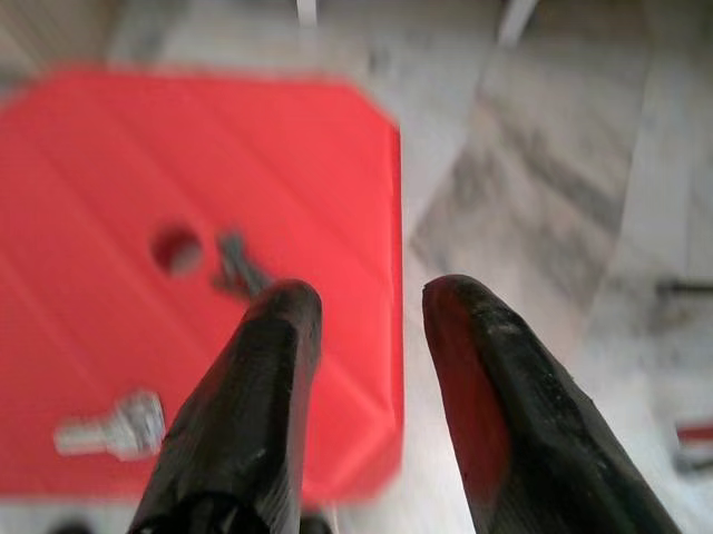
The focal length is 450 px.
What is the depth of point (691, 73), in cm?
90.8
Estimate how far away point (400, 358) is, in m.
0.27
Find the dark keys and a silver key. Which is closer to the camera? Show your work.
Dark keys: pixel (235, 261), depth ~ 26.2 cm
Silver key: pixel (113, 427), depth ~ 22.3 cm
Comparison: 22.3 < 26.2
Closer: silver key
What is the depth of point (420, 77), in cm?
88.3
